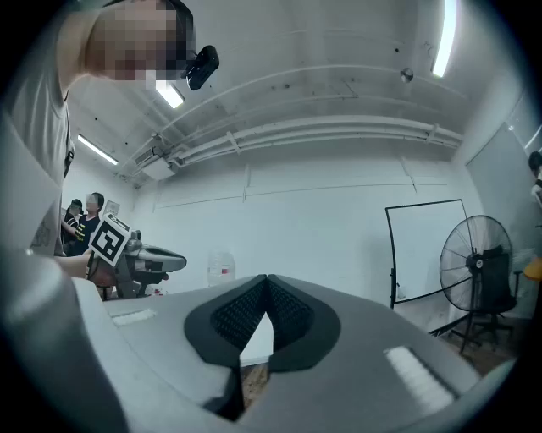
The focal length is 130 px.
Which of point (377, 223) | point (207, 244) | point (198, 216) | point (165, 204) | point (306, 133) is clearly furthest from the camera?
point (165, 204)

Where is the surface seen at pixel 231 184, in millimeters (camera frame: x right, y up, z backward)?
(-593, 458, -1988)

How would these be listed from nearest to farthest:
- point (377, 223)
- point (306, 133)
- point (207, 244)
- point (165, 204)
point (377, 223) → point (306, 133) → point (207, 244) → point (165, 204)

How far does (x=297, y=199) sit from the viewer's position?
156.7 cm

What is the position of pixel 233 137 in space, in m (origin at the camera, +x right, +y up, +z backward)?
(-0.459, 0.992, -1.501)

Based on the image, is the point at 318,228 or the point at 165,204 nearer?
the point at 318,228

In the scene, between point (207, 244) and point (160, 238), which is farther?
point (160, 238)

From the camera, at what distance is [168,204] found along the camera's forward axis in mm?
2421

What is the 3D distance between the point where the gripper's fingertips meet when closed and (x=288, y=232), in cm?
139.6

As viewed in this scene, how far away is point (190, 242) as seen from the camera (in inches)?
73.77

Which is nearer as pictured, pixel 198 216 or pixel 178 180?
pixel 198 216

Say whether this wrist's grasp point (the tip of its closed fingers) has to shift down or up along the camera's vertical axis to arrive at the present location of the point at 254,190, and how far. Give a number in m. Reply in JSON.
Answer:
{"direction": "up", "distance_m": 0.376}

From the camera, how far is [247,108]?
1.830 metres

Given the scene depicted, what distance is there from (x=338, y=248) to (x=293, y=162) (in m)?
1.289

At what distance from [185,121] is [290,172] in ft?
7.629

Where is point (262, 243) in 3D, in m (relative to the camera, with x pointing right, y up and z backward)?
(-0.078, -0.374, -1.524)

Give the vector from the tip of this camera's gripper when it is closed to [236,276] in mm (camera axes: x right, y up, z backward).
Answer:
(-391, -736, -1378)

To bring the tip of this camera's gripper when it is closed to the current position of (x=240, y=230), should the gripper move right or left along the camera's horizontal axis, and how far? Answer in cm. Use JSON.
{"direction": "left", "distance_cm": 35.9}

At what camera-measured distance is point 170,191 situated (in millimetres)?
2551

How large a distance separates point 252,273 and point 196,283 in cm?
96.1

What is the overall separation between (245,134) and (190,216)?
1.632 metres

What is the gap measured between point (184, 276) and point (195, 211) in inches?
43.54

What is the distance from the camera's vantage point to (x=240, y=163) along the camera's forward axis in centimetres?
209.2

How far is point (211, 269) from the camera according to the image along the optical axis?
51.77 inches

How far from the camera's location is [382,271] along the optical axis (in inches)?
39.67

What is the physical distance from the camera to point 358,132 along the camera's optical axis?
1214 millimetres

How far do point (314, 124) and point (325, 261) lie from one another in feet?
5.163
